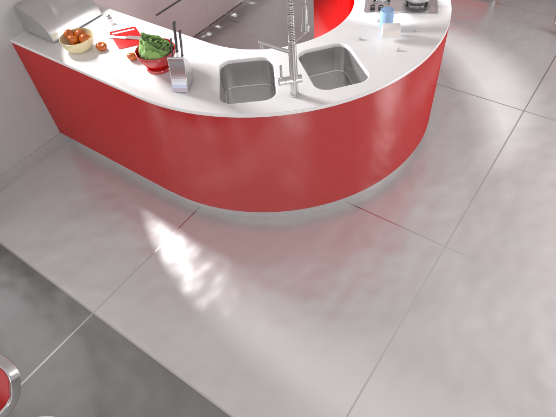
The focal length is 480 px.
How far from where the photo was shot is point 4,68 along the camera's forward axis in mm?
3186

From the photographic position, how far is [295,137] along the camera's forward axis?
261 centimetres

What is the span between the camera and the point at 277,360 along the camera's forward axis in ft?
8.30

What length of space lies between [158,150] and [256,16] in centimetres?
256

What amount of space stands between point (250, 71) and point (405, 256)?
144 centimetres

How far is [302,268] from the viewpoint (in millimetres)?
2890

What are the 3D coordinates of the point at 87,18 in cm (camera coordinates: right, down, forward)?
(-127, -126, 319)

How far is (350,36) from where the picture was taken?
9.47 feet

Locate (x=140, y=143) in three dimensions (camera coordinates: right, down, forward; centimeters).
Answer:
(-86, -41, 303)

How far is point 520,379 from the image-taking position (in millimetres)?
2382

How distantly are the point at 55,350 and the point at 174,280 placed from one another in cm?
74

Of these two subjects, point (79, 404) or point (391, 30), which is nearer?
point (79, 404)

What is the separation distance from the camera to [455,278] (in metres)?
2.77

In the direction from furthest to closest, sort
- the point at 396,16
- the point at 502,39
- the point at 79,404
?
the point at 502,39 → the point at 396,16 → the point at 79,404

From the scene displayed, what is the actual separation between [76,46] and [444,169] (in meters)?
2.50

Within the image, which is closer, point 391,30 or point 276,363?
point 276,363

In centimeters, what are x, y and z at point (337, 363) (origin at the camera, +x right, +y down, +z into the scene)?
(31, 80, 250)

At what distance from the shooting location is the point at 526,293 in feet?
8.80

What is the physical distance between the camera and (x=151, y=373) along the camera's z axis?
2.53 metres

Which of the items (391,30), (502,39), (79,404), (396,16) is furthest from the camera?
(502,39)

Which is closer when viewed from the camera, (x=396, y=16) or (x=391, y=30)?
(x=391, y=30)

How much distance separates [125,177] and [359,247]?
1.76 metres

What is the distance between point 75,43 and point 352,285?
2229mm
